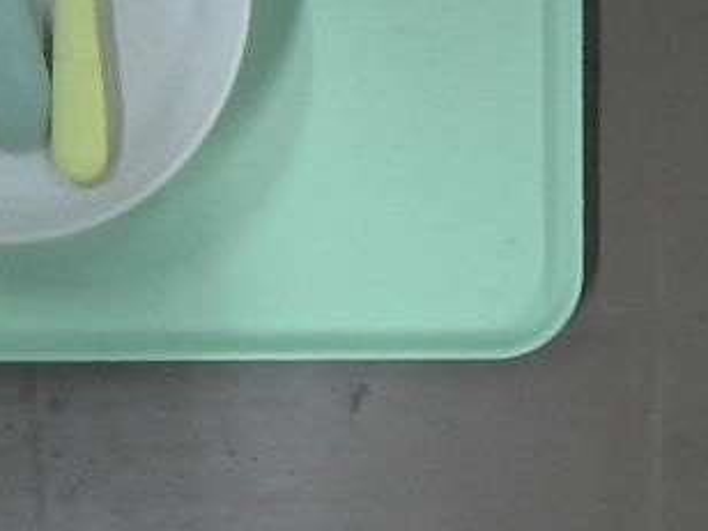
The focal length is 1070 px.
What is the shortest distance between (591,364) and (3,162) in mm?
243

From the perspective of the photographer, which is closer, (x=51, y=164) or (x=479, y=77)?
(x=479, y=77)

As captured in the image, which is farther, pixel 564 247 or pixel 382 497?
pixel 382 497

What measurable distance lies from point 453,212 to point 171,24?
0.129 m

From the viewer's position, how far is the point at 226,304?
0.432 m

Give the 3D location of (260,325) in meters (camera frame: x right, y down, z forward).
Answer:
(-0.036, 0.024, 0.431)

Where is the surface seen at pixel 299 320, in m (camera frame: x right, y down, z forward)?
(-0.021, 0.022, 0.429)

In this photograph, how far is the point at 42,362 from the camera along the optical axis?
44.9cm

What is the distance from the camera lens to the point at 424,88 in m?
0.411

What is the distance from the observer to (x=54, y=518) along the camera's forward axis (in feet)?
1.496

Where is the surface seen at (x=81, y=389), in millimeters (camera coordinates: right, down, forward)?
(-108, 50, 447)

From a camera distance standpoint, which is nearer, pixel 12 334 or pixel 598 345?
pixel 598 345

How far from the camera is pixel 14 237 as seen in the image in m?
0.421

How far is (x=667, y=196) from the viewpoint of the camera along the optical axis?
1.320 ft

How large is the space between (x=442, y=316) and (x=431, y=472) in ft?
0.213

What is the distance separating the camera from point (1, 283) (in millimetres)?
444

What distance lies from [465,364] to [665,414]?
83mm

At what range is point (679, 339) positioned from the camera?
409 mm

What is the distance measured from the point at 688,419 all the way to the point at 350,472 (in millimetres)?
138

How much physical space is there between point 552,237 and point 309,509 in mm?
149

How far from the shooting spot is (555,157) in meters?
0.406
